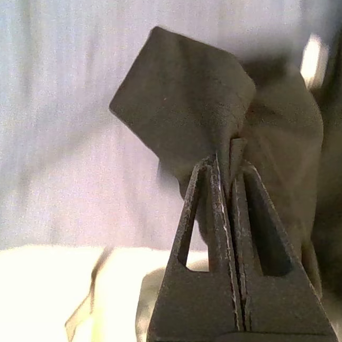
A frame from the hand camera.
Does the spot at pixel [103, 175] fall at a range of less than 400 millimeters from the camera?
yes
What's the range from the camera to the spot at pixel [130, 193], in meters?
about 0.257 meters
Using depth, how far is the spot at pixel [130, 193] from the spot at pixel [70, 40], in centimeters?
about 11.0 centimeters
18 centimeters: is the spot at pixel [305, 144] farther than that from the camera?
yes
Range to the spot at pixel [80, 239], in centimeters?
about 27.4 centimeters
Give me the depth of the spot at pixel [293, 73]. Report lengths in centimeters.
about 22.9 centimeters
